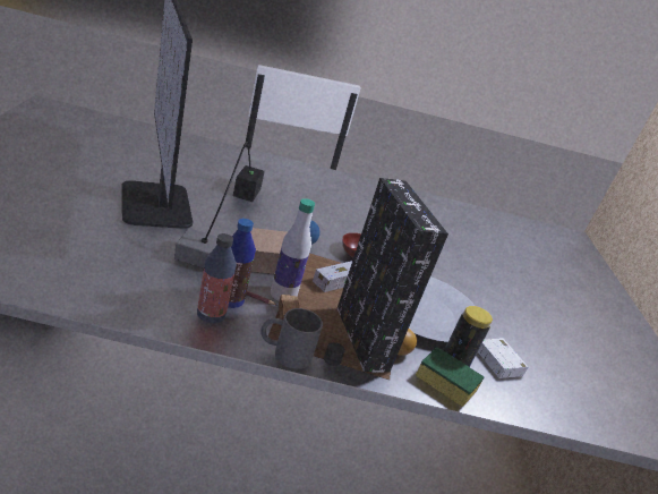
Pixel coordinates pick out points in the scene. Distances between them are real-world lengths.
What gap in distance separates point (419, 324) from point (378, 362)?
22.0 cm

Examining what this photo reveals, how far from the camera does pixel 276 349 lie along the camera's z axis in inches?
43.13

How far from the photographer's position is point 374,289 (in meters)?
1.11

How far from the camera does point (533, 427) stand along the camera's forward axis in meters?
1.12

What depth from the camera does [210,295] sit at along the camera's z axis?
3.622 ft

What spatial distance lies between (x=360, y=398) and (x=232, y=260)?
35.6cm

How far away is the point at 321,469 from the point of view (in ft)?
5.79

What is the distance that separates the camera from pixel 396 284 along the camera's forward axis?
3.380 feet

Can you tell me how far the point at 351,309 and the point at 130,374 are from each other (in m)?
1.02

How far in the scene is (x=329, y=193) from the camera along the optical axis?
180.5 centimetres

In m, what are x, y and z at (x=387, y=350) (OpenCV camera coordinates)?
(0.112, 0.198, 1.113)

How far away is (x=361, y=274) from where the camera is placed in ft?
3.86

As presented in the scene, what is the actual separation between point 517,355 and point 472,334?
17.3 cm

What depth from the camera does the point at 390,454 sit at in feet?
6.20

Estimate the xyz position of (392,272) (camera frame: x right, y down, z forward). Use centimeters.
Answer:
(11.3, 4.6, 105.1)

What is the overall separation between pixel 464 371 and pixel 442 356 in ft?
0.17

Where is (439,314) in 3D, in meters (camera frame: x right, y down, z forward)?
(0.256, 0.157, 1.368)
